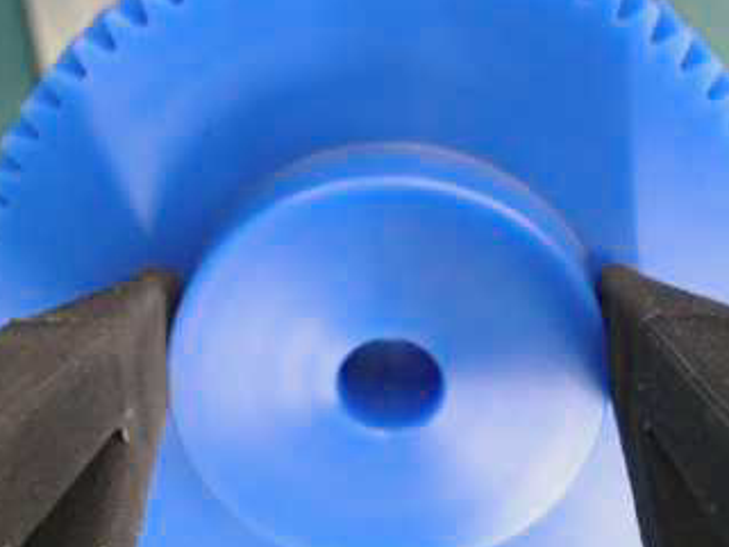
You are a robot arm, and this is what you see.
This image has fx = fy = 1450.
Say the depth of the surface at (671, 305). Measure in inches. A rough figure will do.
It's about 6 inches away.
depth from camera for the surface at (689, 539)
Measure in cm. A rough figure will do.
Roughly 13 centimeters.
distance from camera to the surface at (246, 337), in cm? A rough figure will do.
Roughly 16 centimeters from the viewpoint.
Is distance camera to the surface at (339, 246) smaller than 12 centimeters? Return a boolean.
false
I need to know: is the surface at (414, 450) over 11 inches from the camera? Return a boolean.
false
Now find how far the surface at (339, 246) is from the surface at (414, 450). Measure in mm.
About 27 millimeters.
